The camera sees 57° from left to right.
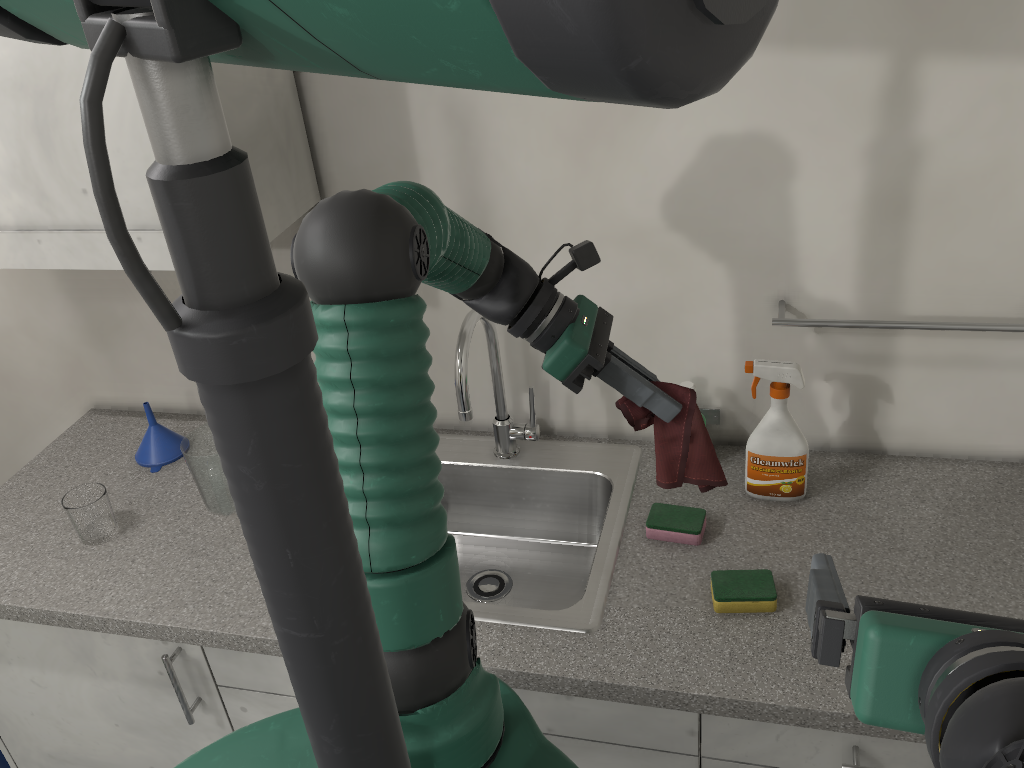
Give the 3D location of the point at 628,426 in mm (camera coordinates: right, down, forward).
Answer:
(232, 85, 1869)

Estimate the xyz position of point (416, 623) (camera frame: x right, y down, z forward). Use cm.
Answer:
(-7.0, 17.7, 69.1)

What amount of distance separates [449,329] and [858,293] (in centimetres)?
76.3

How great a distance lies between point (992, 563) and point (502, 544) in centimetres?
88.9

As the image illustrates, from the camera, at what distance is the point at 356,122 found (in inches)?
66.18

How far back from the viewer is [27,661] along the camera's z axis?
1.80m

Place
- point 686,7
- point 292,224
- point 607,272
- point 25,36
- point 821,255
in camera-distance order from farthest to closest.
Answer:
point 292,224 > point 607,272 > point 821,255 > point 25,36 > point 686,7

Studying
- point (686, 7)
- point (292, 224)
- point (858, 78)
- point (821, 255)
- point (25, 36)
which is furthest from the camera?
point (292, 224)

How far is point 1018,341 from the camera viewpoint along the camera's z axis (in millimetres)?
1579

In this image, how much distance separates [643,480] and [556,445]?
0.688 feet

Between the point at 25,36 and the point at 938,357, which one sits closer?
the point at 25,36

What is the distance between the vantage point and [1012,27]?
1.35 metres

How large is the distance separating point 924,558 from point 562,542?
0.68m

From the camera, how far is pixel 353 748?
482mm

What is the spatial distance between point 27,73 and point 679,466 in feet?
3.77

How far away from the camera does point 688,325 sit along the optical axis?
67.74 inches

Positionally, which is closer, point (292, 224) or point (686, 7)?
point (686, 7)

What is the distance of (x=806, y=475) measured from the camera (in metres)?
1.64

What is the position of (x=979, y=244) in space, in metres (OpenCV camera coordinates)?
(0.755, -0.225, 1.513)

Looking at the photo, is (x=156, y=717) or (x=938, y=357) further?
(x=156, y=717)

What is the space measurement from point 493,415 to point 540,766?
1198 mm

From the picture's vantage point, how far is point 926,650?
0.41 metres

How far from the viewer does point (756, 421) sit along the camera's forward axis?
1788 millimetres
